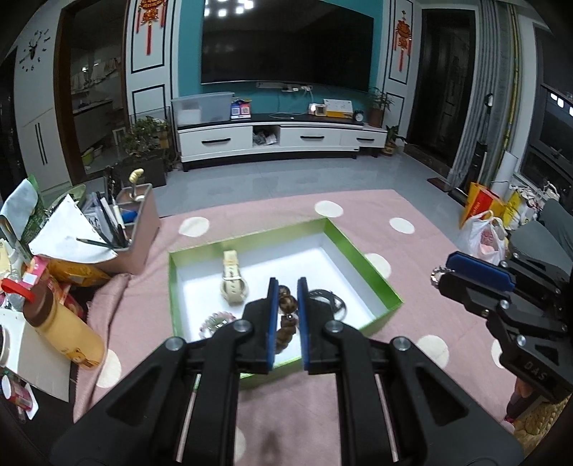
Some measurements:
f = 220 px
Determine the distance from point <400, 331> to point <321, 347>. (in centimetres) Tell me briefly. I get 29.9cm.
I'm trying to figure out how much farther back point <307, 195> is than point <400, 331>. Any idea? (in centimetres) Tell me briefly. Roughly 29.6cm farther from the camera.
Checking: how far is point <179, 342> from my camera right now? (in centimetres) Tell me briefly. About 6.6cm.
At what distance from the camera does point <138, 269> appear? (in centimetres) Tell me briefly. Around 33.4cm.
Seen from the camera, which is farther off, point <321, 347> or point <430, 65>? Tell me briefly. It would be point <430, 65>.
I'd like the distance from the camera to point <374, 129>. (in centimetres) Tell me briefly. 198.4cm, roughly.
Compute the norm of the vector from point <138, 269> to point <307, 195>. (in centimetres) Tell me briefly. Around 44.3cm.
